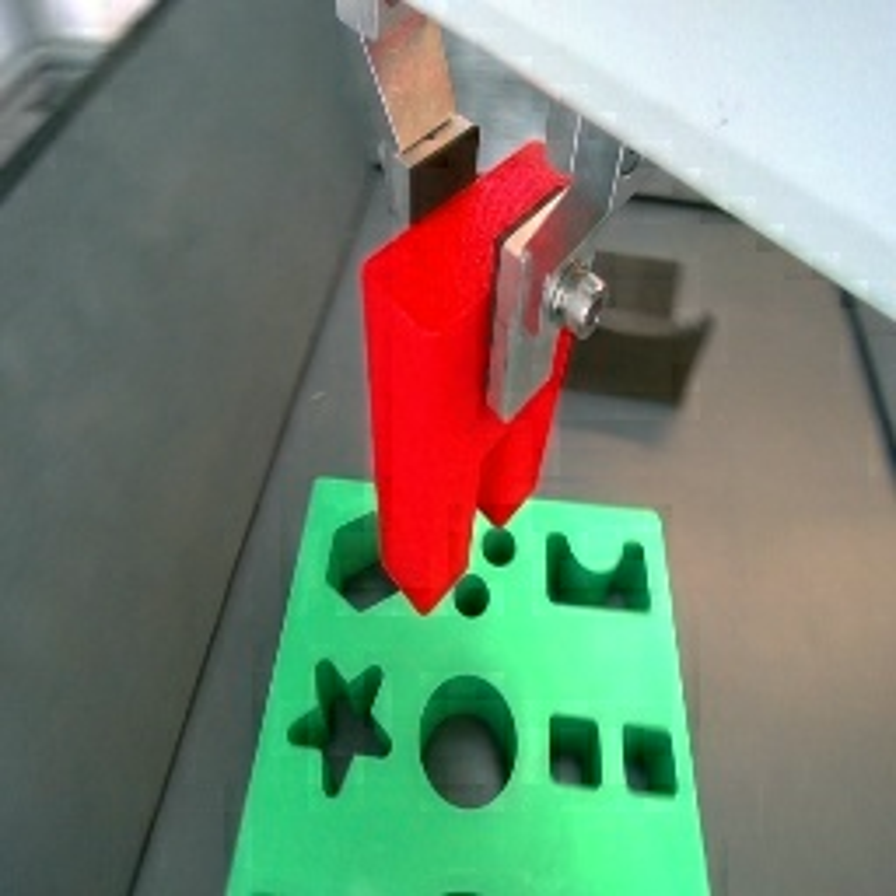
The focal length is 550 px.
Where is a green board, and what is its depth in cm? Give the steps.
Position in the image: (554, 652)
Edge pixels: (271, 687), (680, 687)
Size in the image = 680 − 271 = 409 px
Actual size ≈ 22.9 cm
Depth = focal length × actual size / size in the image = 550 × 22.9 / 409 = 30.8 cm
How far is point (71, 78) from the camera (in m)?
0.847
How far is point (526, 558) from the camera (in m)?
0.343
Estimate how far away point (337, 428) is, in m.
0.457
